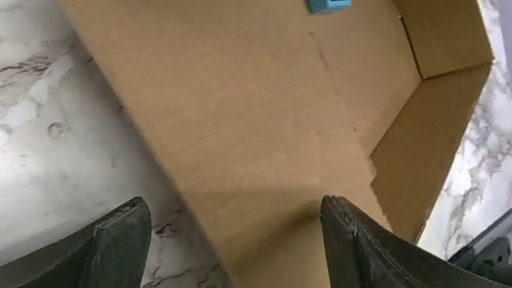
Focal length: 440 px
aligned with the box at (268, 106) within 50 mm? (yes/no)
Yes.
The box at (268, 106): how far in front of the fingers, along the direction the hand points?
23 mm.
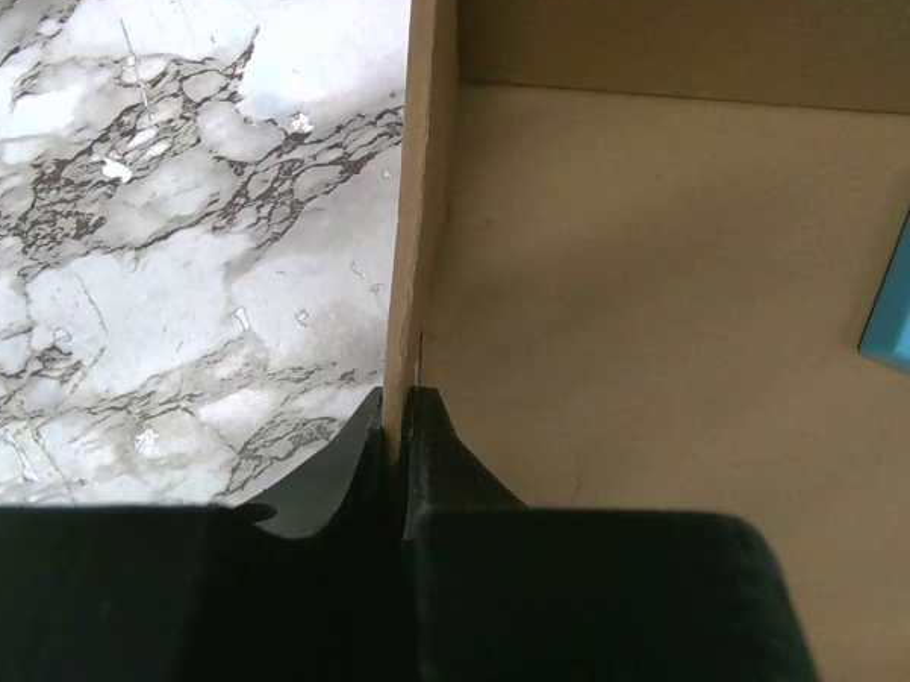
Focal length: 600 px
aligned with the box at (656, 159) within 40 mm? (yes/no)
No.
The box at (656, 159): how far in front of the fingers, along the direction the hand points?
62 mm.
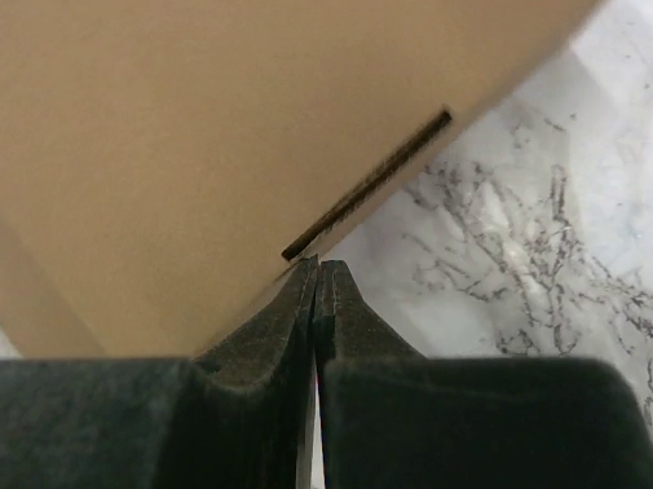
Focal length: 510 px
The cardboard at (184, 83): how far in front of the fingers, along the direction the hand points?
44 mm.
